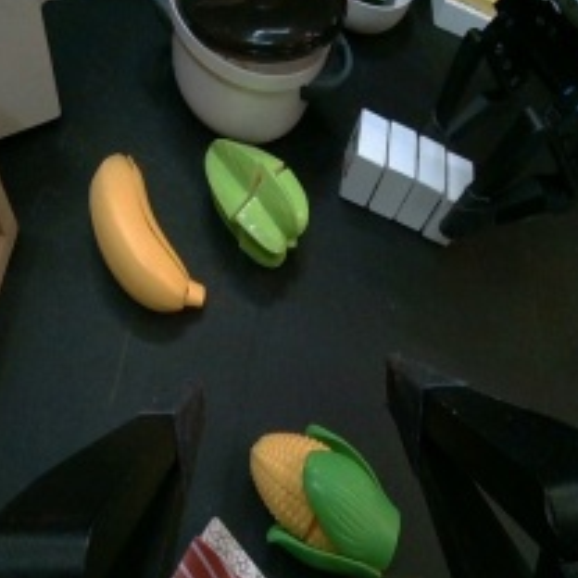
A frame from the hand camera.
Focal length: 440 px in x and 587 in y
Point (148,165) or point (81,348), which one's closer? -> point (81,348)
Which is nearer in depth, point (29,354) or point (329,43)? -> point (29,354)
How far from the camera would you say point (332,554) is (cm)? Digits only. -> 20.9
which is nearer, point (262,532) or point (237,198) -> point (262,532)
